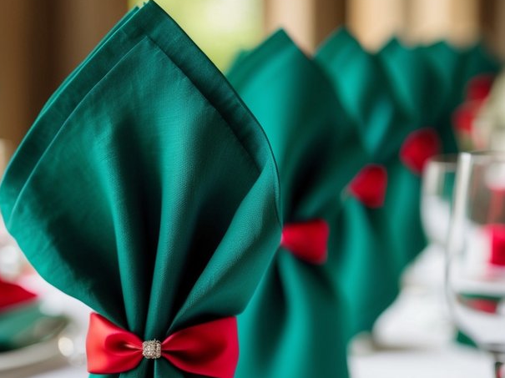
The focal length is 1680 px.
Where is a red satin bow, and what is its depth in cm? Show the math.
Position in the image: (176, 348)
Edge pixels: (87, 346), (237, 350)
Size in pixels = √((237 - 87)² + (350 - 346)²) = 150 px
Real size ≈ 7.1 cm
Depth = focal length × real size / size in pixels = 1680 × 7.1 / 150 = 79.5 cm
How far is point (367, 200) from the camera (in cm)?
131.4
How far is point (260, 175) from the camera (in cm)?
78.4
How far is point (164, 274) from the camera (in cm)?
77.7
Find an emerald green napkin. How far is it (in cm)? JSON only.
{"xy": [151, 270], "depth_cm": 79.1}
